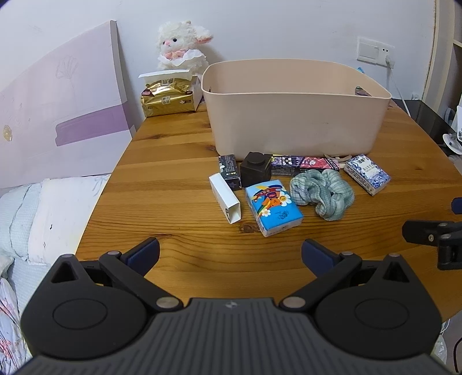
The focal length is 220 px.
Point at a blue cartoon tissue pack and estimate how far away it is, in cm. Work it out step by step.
Location: (275, 211)
Edges: (253, 215), (290, 198)
Span in pixels = √((290 - 253)² + (215 - 198)²) = 41 px
True span ≈ 4.8 cm
Depth = focal length × true span / span in pixels = 220 × 4.8 / 41 = 25.8 cm
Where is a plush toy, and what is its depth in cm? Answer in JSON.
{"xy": [178, 41], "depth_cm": 46.5}
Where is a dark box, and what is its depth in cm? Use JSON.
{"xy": [228, 167], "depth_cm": 29.5}
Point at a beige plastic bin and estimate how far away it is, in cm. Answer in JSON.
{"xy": [267, 106], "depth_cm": 25.2}
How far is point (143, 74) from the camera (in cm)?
44.4
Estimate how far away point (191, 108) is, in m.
0.481
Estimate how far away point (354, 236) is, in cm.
22.6
